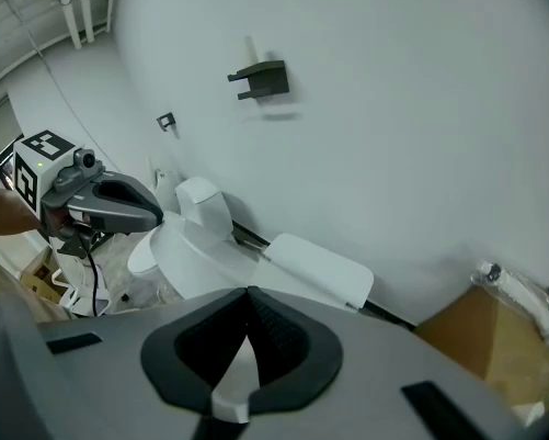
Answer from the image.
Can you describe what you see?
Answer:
A white toilet-like fixture stands by a pale wall with black holders mounted on it, with a second gripper held up on the left and a brown cardboard box on the right.
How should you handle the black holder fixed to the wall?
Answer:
Gently, without pulling it loose
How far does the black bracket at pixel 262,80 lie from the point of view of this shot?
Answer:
44 centimetres
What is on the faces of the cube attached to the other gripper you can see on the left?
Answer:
The white cube has square black-and-white marker patterns on its faces.
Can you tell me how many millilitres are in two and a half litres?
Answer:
There are 2,500 millilitres in two and a half litres.
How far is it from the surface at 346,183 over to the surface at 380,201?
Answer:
12 centimetres
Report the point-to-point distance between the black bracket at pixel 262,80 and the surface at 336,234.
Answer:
65 centimetres
